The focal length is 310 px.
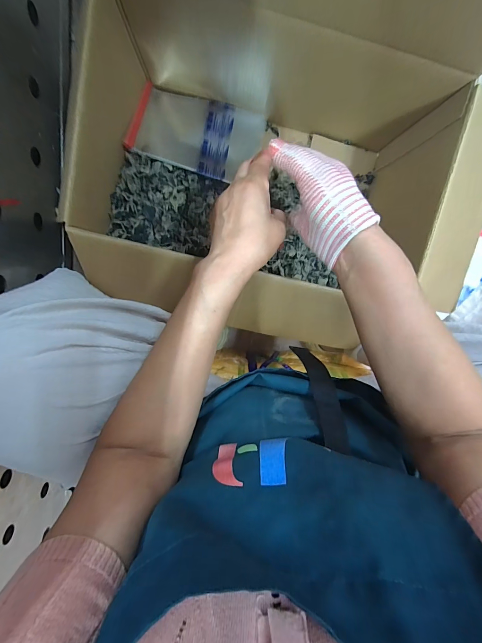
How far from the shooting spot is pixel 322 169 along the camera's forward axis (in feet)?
0.852

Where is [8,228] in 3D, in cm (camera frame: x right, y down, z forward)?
(-29.3, -11.8, 38.6)

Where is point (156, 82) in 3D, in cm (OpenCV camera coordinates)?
(-15.3, -43.4, 55.7)

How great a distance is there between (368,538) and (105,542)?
0.541ft

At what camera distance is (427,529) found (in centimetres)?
18.6

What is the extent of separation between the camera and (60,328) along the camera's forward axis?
27.1 centimetres

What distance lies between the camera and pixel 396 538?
18.0 cm

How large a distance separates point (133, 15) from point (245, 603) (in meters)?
0.635

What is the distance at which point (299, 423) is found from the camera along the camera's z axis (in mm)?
331

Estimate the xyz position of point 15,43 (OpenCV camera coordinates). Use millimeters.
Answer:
(-275, -339, 373)

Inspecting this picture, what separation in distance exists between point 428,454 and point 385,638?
6.90 inches

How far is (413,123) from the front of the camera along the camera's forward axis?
51.0cm

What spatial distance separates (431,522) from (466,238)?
0.442m

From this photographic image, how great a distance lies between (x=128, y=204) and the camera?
495 mm

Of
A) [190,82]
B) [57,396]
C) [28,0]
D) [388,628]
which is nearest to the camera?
[388,628]

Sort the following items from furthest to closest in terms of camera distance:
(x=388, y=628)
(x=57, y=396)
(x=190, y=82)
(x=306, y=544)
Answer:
(x=190, y=82) → (x=57, y=396) → (x=306, y=544) → (x=388, y=628)

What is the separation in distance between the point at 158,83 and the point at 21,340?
0.549m

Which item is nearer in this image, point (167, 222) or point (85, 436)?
point (85, 436)

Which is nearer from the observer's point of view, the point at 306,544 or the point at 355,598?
the point at 355,598

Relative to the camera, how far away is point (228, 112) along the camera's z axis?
0.579m

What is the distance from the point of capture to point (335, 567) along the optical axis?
0.164 m

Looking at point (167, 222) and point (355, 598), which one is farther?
point (167, 222)

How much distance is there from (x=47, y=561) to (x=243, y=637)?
0.398 ft
